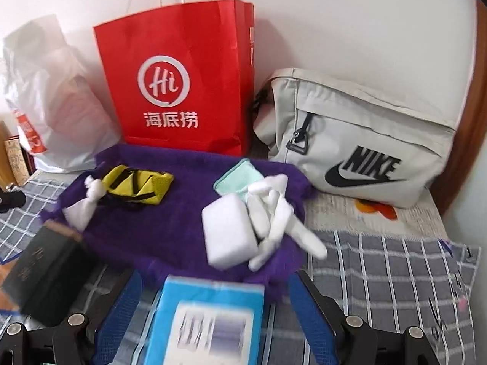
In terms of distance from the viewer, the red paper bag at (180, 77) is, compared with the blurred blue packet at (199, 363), farther.
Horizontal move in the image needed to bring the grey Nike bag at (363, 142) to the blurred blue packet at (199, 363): left.
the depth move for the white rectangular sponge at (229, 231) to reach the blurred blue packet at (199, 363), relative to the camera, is closer
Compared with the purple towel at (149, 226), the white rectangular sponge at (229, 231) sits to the right in the photo.
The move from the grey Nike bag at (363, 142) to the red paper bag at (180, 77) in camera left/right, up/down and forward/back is 0.256 m left, 0.094 m up and 0.022 m forward.
